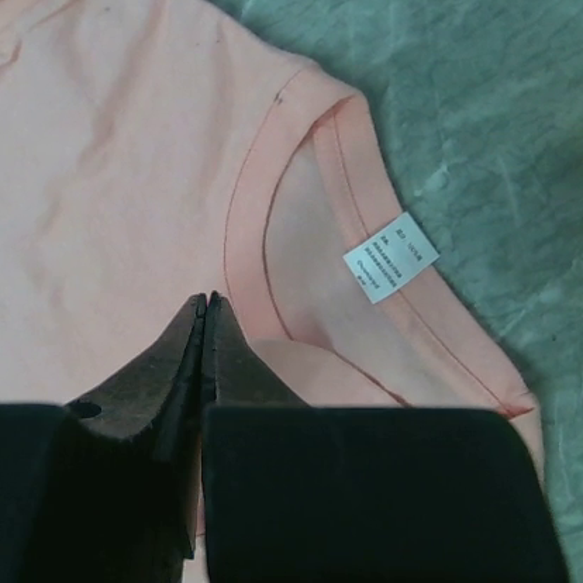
Prompt: Taking the salmon-pink t-shirt at (71,152) as the reference point, is the white label to the right or to the left in the picture?
[1] left
[2] right
Response: 2

Prompt: For reaching the white label, does the salmon-pink t-shirt at (71,152) go up or down in the picture?
[1] down
[2] up
Response: 1

Prompt: Does the white label measure more than 1 cm in width?
[1] Yes
[2] No
Response: 1

